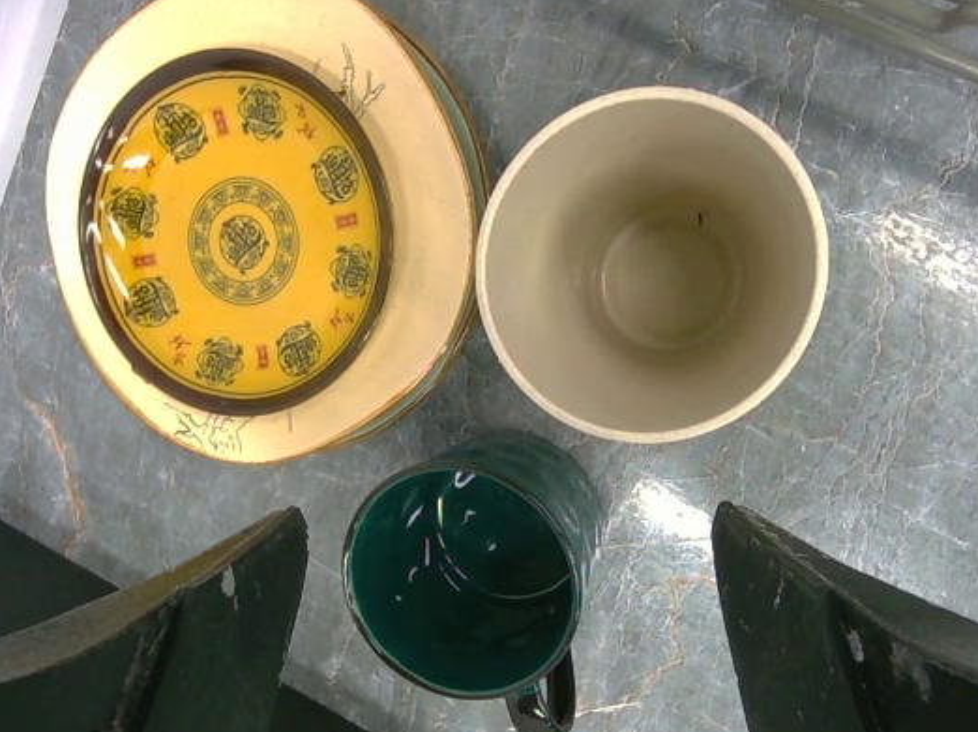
For an arm entering from the right edge of the camera's view, which of the dark green mug at pixel (471, 547) or the matte beige cup at pixel (652, 242) is first in line? the matte beige cup
Would someone who claims the matte beige cup at pixel (652, 242) lies left of the image centre be mistaken? yes
Suppose the photo is turned upside down. Does the dark green mug at pixel (471, 547) end up nearer the top than the matte beige cup at pixel (652, 242)? yes
